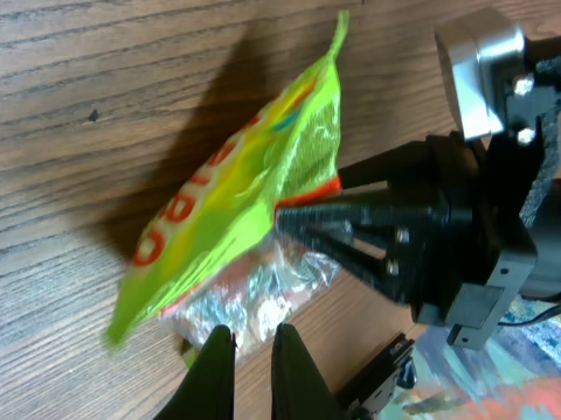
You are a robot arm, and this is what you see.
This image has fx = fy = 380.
Is the spot at (485, 386) nearer to the camera than the spot at (362, 328), or the other way round?
Answer:
the spot at (362, 328)
How far does the camera sit from the spot at (220, 134)?
Answer:
187 millimetres
How far from the spot at (485, 386) is the spot at (164, 344)?
Answer:
993 millimetres
closest to cam between the spot at (164, 344) and the spot at (39, 317)?
Answer:
the spot at (39, 317)
I need to know which is nearer the camera, the spot at (382, 88) or the spot at (158, 135).
Answer:
the spot at (158, 135)
Quick check: how far is the spot at (158, 135) from the spot at (220, 134)?
Answer:
33 millimetres
